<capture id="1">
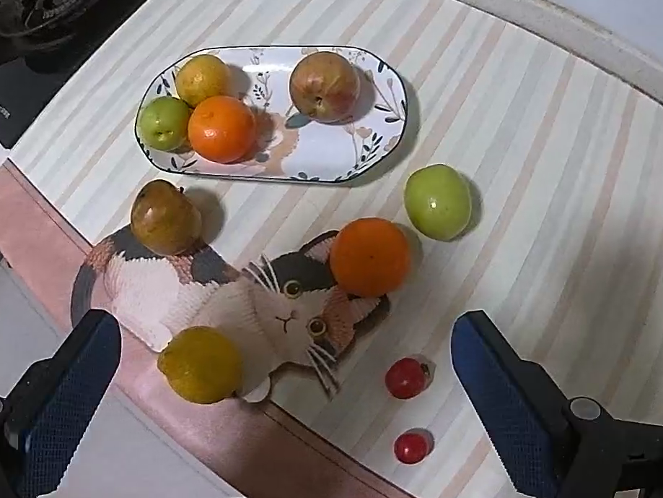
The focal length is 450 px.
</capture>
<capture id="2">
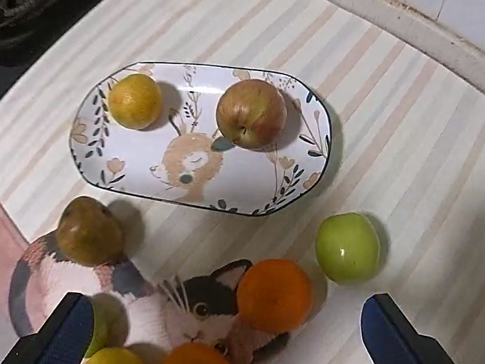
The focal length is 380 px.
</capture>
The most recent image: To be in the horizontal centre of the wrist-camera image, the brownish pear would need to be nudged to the right.
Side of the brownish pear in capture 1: left.
